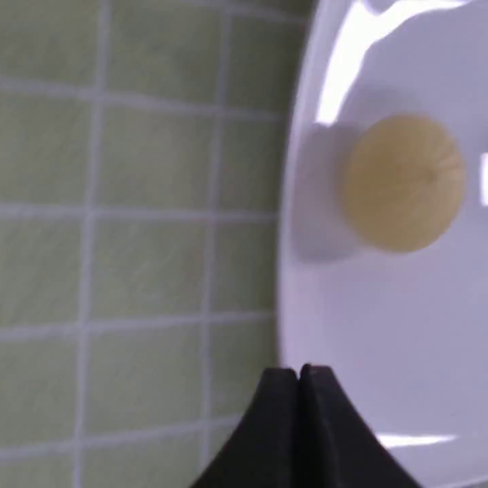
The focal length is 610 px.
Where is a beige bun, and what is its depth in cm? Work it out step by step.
Position in the image: (403, 178)
Edge pixels: (377, 247), (431, 120)
Apparent size = √((431 − 377)² + (247 − 120)²) = 138 px
Physical size ≈ 5.7 cm
Depth = focal length × physical size ÷ apparent size = 610 × 5.7 ÷ 138 = 25.2 cm
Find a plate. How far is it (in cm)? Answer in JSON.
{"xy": [484, 334], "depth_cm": 30.8}
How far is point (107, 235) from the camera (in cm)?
23.3
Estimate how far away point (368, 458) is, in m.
0.08
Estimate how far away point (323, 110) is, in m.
0.26
